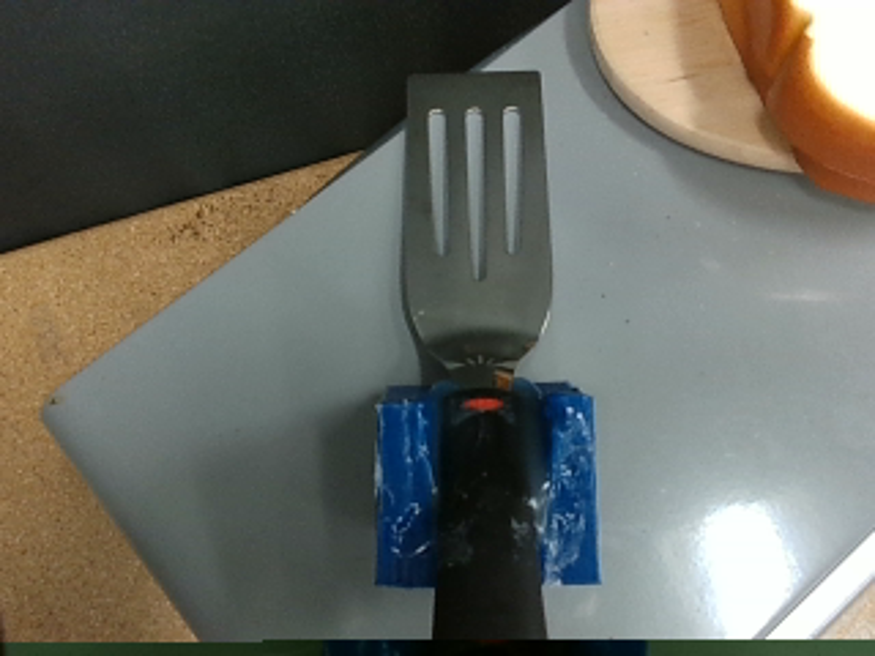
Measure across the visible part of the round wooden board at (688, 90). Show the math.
Real size ≈ 3.3 cm
Endpoints: (639, 115), (742, 64)
Size in pixels = √((742 - 639)² + (115 - 64)²) = 115 px
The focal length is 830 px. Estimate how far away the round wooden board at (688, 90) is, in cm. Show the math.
Depth = focal length × real size / size in pixels = 830 × 3.3 / 115 = 23.8 cm
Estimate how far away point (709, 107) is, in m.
0.241
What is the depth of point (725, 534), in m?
0.224
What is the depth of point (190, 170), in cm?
49.5
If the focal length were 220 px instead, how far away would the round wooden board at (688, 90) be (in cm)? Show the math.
Depth = focal length × real size / size in pixels = 220 × 3.3 / 115 = 6.3 cm
